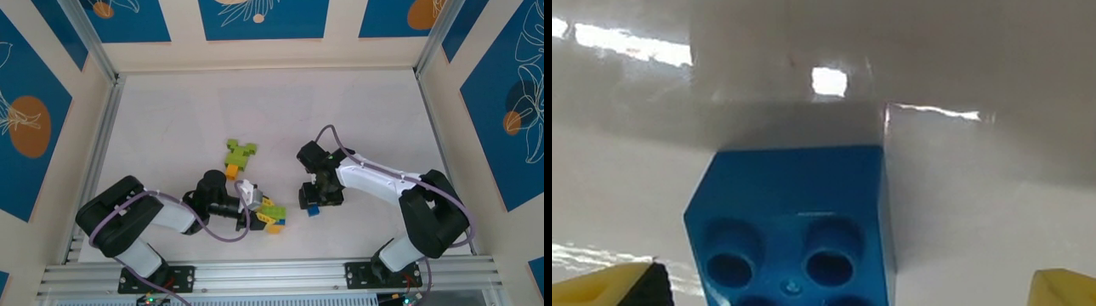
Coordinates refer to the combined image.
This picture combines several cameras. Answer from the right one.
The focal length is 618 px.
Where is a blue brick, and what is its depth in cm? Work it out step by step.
Position in the image: (795, 246)
Opposite edges: (695, 262), (887, 249)
Apparent size = √((887 − 695)² + (262 − 249)²) = 192 px
Real size ≈ 3.1 cm
Depth = focal length × real size ÷ apparent size = 618 × 3.1 ÷ 192 = 10.0 cm
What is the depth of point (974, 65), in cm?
10.1
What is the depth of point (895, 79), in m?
0.104
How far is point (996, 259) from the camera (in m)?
0.118
